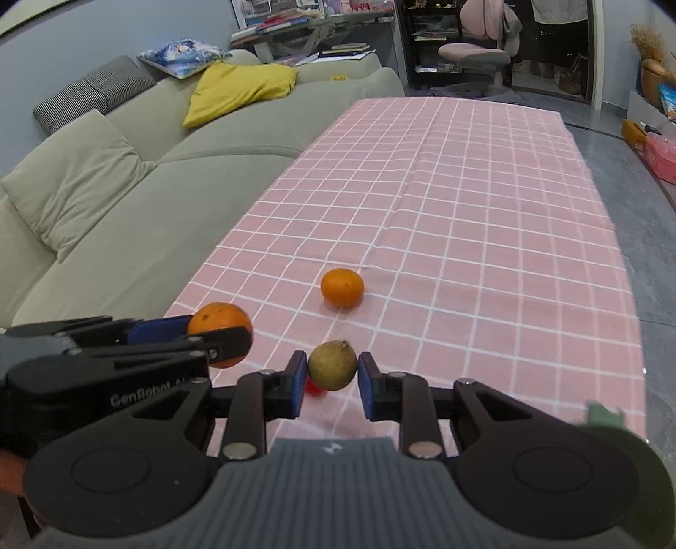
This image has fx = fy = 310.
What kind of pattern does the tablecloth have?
A white grid on pink
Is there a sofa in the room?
Yes, there is a pale sofa along the left side.
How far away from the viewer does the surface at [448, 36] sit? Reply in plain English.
The surface at [448, 36] sits about 1777 mm away.
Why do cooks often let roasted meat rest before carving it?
Resting helps the meat keep more of its juices when it is cut.
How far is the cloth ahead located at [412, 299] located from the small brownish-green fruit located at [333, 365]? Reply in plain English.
Roughly 209 mm.
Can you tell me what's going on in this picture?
Two grippers are holding round fruits by a long cloth-covered table, with a cushioned sofa alongside and a chair and desk in the background.
